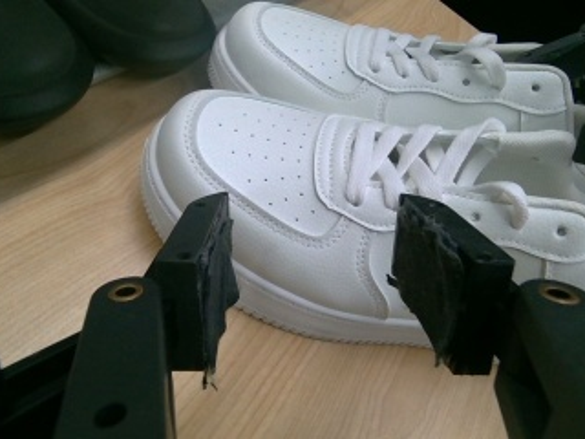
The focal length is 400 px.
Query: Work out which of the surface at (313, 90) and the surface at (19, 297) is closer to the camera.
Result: That would be the surface at (19, 297).
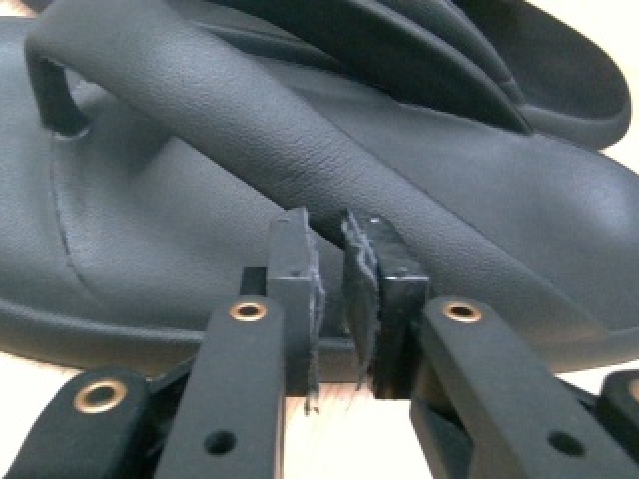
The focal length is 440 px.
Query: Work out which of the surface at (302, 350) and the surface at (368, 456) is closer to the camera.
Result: That would be the surface at (302, 350).
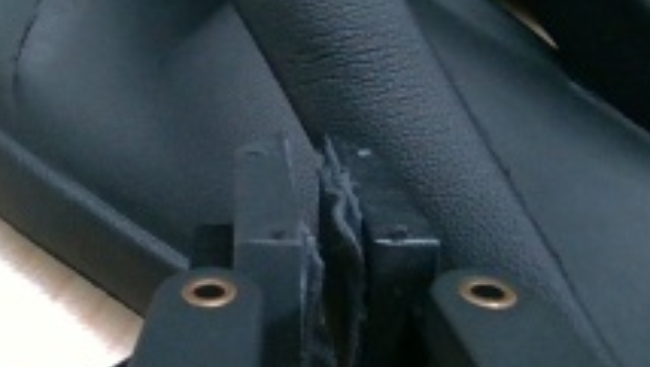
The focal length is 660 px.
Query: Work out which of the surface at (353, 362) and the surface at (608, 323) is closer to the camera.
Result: That would be the surface at (353, 362).
